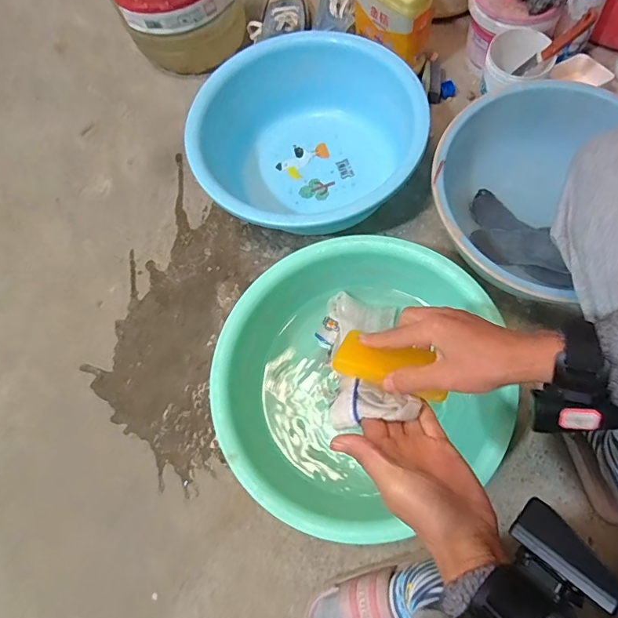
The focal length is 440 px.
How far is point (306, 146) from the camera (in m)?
0.659
